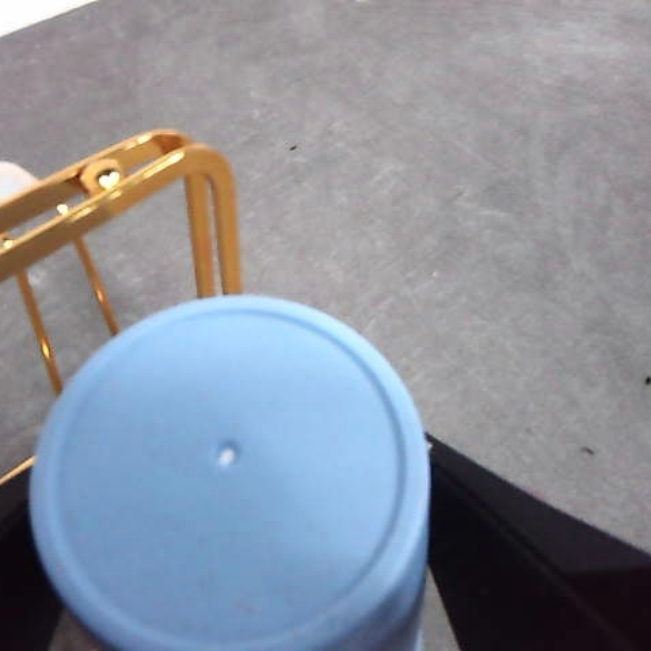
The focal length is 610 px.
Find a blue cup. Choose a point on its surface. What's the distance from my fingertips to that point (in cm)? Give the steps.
Where the fingertips would meet: pixel (249, 450), depth ~ 13.3 cm
Blue cup: pixel (229, 488), depth ~ 8.3 cm
Forward = object depth - fingertip depth = 8.3 - 13.3 = -5.0 cm
Right of the fingertips ~ -0.3 cm
Down from the fingertips ~ -0.5 cm
Total distance = sqrt(forward**2 + right**2 + down**2) = sqrt((-5.0)**2 + (-0.3)**2 + (-0.5)**2) = 5.0 cm
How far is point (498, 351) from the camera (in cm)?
30.4
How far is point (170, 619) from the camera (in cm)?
7.3
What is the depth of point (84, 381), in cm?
9.6
